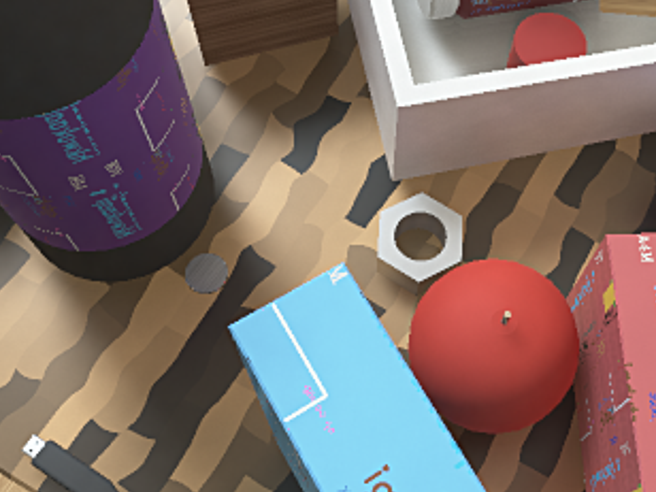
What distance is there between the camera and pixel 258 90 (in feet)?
1.620

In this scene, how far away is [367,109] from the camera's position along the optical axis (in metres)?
0.488

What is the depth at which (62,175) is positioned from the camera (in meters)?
0.354

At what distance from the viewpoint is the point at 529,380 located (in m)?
0.374

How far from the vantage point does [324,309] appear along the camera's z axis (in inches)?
10.40

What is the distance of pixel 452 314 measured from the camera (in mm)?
383

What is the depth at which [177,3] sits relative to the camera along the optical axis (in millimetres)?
515

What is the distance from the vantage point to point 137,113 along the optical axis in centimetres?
34.6
